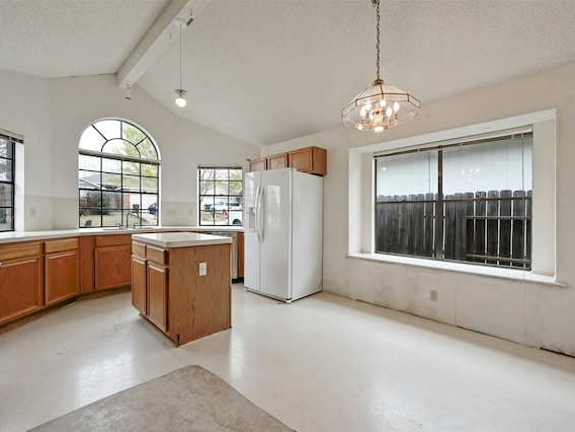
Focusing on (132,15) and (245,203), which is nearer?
(132,15)

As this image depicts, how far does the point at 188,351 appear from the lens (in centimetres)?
227

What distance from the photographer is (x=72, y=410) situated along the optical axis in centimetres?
162

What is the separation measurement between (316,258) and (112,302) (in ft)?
9.12

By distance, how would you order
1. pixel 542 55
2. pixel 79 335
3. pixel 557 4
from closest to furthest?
pixel 557 4
pixel 542 55
pixel 79 335

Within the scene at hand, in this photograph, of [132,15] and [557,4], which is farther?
[132,15]

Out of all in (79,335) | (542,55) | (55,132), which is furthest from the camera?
(55,132)

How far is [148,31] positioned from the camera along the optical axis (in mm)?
3140

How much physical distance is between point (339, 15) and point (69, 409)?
3487 mm

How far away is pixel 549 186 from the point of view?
2526 millimetres

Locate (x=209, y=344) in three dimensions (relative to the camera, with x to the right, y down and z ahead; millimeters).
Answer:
(-699, 1144, 2394)

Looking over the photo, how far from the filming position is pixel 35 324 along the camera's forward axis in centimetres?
284

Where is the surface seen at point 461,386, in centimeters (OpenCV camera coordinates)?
(119, 117, 180)

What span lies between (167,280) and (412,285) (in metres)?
2.64

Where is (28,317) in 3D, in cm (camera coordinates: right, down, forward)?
(-281, 110, 295)

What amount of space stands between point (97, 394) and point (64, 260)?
2.25 m

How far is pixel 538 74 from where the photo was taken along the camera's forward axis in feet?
7.56

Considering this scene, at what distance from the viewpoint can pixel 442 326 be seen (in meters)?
2.78

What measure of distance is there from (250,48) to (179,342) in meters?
3.07

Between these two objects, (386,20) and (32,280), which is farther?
(32,280)

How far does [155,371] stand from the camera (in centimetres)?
199

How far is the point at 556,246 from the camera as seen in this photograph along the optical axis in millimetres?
2268

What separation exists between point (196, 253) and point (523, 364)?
2866mm
